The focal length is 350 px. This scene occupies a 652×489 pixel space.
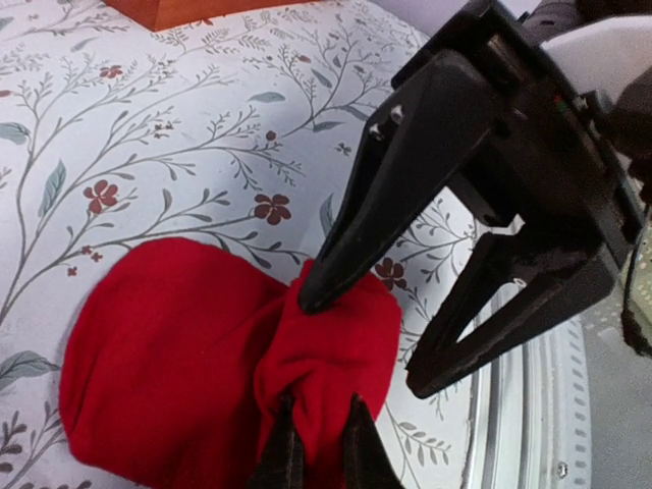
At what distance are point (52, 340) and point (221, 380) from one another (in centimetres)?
5.7

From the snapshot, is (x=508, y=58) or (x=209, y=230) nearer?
(x=508, y=58)

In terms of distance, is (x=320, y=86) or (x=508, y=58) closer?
(x=508, y=58)

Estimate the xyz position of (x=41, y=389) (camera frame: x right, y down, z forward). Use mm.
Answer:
(-86, 46, 75)

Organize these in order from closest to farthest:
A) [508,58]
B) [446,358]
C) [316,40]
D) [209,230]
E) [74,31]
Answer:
[508,58], [446,358], [209,230], [74,31], [316,40]

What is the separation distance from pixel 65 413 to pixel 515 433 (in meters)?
0.194

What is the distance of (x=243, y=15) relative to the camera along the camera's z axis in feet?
0.806

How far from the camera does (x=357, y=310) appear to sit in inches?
4.15

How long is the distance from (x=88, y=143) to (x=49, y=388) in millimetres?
102

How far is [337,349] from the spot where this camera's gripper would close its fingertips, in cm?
2.1

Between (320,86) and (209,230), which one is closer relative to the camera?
(209,230)

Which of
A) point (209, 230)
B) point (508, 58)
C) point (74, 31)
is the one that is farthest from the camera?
point (74, 31)

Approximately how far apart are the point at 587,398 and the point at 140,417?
26.8 cm

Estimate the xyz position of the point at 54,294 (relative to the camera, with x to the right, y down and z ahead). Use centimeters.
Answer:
(-8.9, 1.9, 9.1)

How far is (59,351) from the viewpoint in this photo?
0.083 meters

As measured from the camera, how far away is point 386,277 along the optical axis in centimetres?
15.9

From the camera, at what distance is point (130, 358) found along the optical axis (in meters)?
0.086

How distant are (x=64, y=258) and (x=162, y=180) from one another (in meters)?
0.052

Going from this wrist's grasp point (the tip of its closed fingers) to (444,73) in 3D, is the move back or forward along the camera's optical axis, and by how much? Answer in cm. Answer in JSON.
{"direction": "back", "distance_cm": 2.2}

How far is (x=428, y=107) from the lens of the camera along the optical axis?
74mm

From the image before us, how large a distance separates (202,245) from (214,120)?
0.079 metres

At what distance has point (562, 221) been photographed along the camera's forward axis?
0.093m

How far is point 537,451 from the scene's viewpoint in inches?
5.53

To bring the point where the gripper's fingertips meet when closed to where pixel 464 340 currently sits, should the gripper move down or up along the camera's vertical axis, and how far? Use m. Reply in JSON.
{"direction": "up", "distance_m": 0.018}

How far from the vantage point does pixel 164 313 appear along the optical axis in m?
0.098

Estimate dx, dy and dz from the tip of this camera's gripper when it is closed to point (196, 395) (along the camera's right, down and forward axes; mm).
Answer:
(-37, -6, -3)

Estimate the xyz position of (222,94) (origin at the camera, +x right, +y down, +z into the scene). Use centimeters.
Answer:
(-5.6, -8.2, 17.9)
